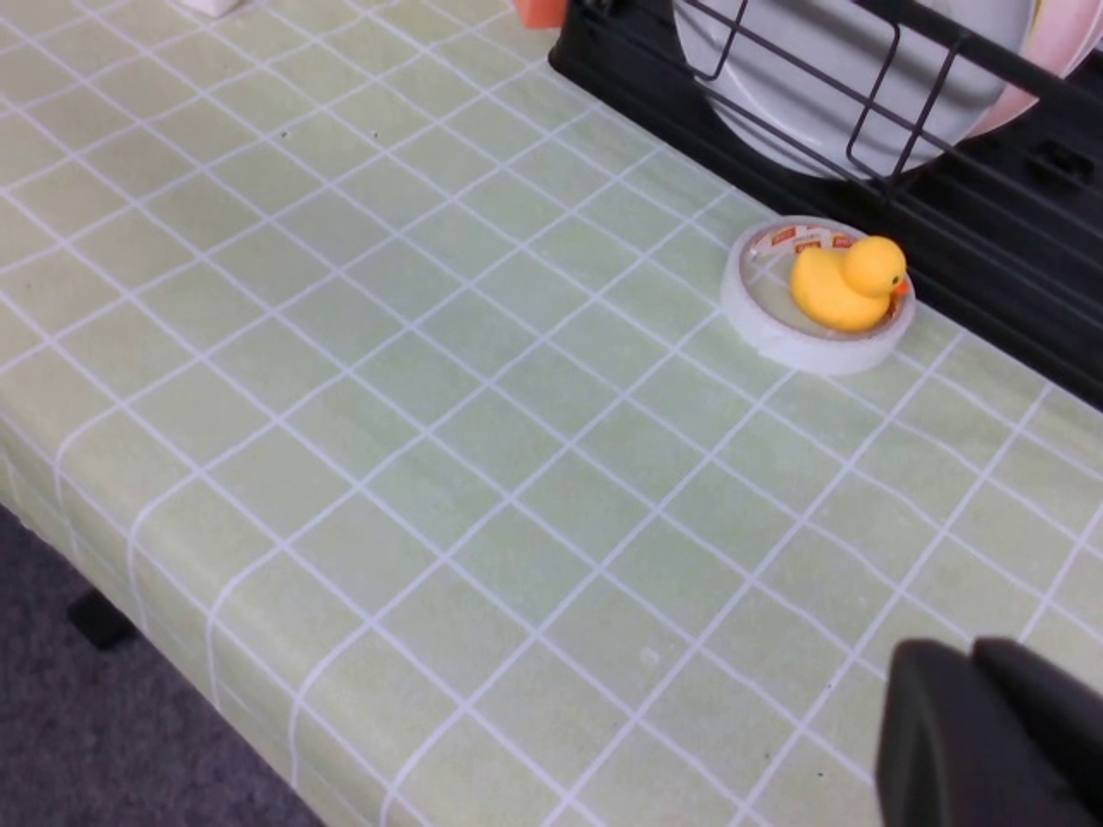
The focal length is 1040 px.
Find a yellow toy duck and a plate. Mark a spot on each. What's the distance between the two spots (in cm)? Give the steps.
Yellow toy duck: at (845, 288), depth: about 51.0 cm
Plate: at (833, 35), depth: about 53.2 cm
Offset across the image: about 13.1 cm
Depth offset = 53.2 - 51.0 = 2.2 cm
Distance = sqrt(offset across the image^2 + depth offset^2) = sqrt(13.1^2 + 2.2^2) = 13.3 cm
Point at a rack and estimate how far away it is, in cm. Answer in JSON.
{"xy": [997, 223], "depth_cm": 54.8}
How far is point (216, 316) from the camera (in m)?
0.468
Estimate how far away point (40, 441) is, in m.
0.427
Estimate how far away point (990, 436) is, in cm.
49.8
